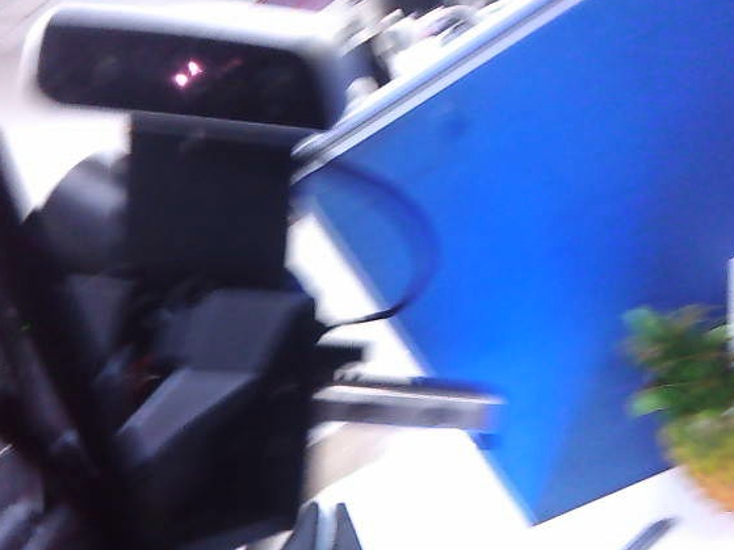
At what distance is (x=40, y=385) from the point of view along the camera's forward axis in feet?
0.356

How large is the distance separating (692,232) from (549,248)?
0.113 metres

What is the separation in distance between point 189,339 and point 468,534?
1.992 ft

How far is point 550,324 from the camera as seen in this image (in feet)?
1.677

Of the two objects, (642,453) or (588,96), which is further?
(642,453)

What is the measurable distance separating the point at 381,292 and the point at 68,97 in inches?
14.58

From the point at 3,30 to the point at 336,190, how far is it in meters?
5.191

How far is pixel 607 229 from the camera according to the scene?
1.548ft

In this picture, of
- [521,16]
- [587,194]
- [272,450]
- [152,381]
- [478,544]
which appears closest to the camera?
[152,381]

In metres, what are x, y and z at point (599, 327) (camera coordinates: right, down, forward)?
(0.201, 0.045, 0.511)

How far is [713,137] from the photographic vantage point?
0.438 meters

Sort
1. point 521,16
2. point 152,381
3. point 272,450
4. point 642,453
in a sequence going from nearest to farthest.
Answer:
point 152,381 → point 272,450 → point 521,16 → point 642,453

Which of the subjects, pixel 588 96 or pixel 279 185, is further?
pixel 588 96

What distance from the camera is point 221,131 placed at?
0.498ft

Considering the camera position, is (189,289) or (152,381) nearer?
(152,381)

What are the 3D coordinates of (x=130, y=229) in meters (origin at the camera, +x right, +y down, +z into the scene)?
(-0.065, -0.013, 0.166)

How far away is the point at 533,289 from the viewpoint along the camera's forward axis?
497 millimetres

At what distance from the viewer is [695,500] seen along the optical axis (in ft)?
1.780

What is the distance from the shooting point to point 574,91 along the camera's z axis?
1.395 ft

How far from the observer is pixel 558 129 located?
0.438 metres

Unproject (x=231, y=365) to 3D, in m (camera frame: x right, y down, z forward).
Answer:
(-0.030, 0.020, 0.133)

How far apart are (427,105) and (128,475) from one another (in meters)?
0.373

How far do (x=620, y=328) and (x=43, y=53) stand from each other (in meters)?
0.483
